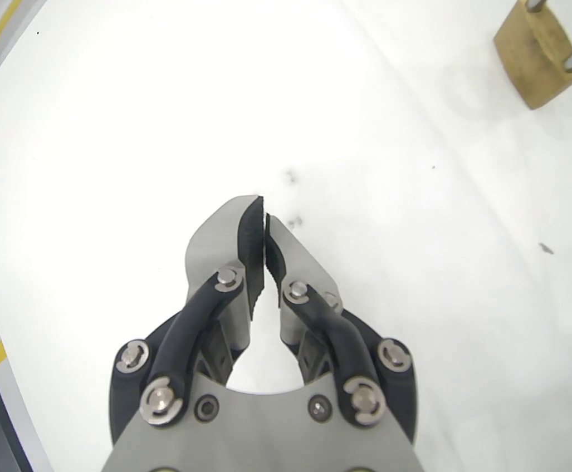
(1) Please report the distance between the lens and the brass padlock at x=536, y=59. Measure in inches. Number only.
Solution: 4.3
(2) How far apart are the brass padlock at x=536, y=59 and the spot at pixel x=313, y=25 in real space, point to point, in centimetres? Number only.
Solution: 12.1
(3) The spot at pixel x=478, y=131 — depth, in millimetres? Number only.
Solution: 138
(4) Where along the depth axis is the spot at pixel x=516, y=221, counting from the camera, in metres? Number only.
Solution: 0.134
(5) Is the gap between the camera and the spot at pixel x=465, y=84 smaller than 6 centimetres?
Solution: no
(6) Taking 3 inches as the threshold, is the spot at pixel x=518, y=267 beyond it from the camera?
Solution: yes
